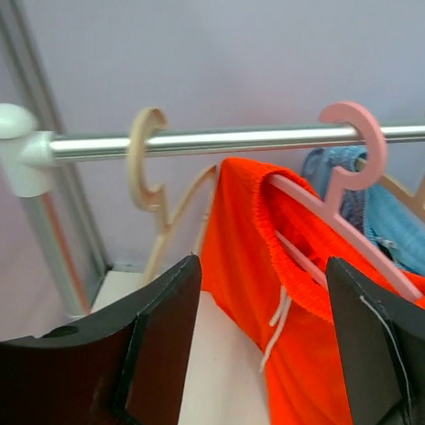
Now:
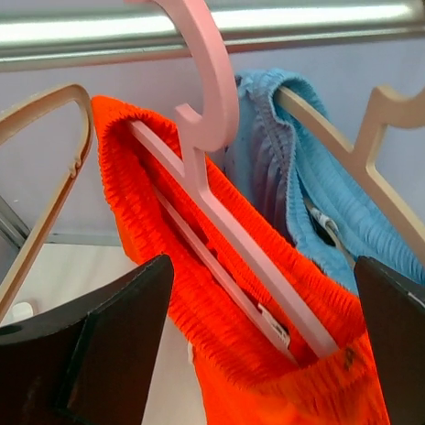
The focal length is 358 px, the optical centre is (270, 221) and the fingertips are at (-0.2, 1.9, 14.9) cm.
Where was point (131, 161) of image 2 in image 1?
[263, 200]
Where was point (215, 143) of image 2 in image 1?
[362, 186]
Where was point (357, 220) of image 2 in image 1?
[408, 244]
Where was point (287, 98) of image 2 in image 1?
[362, 164]
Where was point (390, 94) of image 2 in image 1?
out of view
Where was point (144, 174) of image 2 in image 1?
[267, 210]
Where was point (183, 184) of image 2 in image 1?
[317, 211]
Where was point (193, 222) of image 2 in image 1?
[301, 240]
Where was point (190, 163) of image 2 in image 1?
[334, 198]
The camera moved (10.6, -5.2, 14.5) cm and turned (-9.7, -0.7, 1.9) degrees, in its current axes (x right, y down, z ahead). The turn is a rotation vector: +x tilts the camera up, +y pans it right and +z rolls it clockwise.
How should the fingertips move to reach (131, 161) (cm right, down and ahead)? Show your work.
In image 1: (263, 200)
Lens distortion: small
Corrected for the turn = (263, 200) rotated by (9.7, 0.7, -1.9) degrees = (266, 138)
Disparity in x = 266 - 131 = 135 px
Pixels from centre = 266 - 270 = -4 px
Depth = (focal length * move right - pixels from centre * move ahead) / disparity = (358 * 10.6 - (-4) * 14.5) / 135 = (3794.8 - (-58)) / 135 = 3852.8 / 135 = 28.5 cm
Right of the camera = (x - centre x) * depth / focal length = (131 - 270) * 28.5 / 358 = -11.1 cm
Down from the camera = (y - centre y) * depth / focal length = (161 - 221) * 28.5 / 358 = -4.8 cm
From the fingertips = (right, down, depth) - fingertips = (-11.1, -4.8, 28.5) - (-0.2, 1.9, 14.9) = (-10.9, -6.7, 13.6) cm
Between the fingers? no
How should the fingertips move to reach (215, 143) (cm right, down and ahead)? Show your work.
In image 1: (362, 186)
Lens distortion: small
Corrected for the turn = (362, 186) rotated by (9.7, 0.7, -1.9) degrees = (367, 120)
Disparity in x = 367 - 215 = 152 px
Pixels from centre = 367 - 270 = 97 px
Depth = (focal length * move right - pixels from centre * move ahead) / disparity = (358 * 10.6 - 97 * 14.5) / 152 = (3794.8 - 1406.5) / 152 = 2388.3 / 152 = 15.7 cm
Right of the camera = (x - centre x) * depth / focal length = (215 - 270) * 15.7 / 358 = -2.4 cm
Down from the camera = (y - centre y) * depth / focal length = (143 - 221) * 15.7 / 358 = -3.4 cm
From the fingertips = (right, down, depth) - fingertips = (-2.4, -3.4, 15.7) - (-0.2, 1.9, 14.9) = (-2.2, -5.3, 0.8) cm
Between the fingers? no
